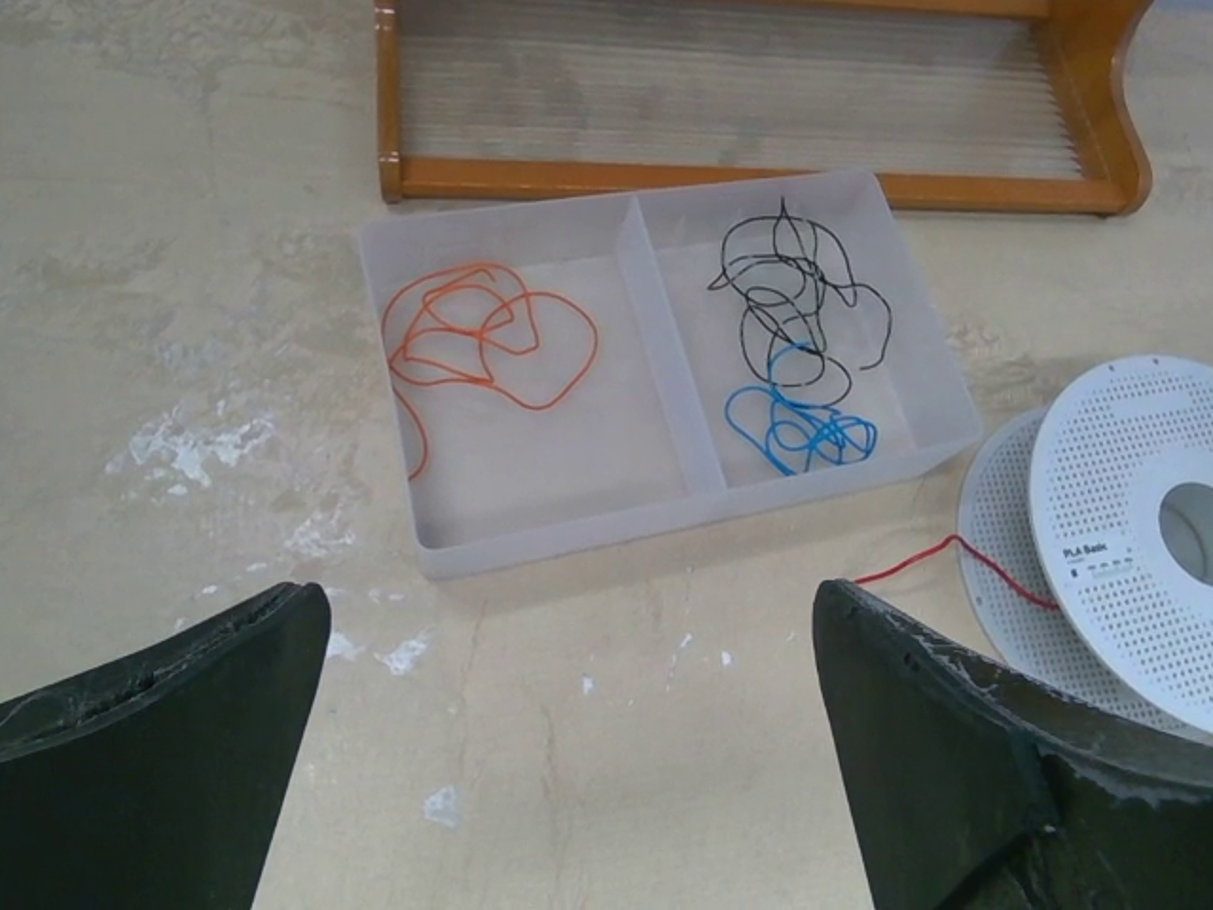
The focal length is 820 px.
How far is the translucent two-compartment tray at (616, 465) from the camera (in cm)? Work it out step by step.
Actual size ≈ 29.2 cm
Edges: (393, 402), (927, 301)
Size in the image = √((927 - 393)² + (402 - 301)²) = 543 px
Distance from the camera = focal length · actual size / size in the image = 820 · 29.2 / 543 = 44.1 cm
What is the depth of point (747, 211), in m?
0.477
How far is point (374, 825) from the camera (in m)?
0.357
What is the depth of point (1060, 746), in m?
0.074
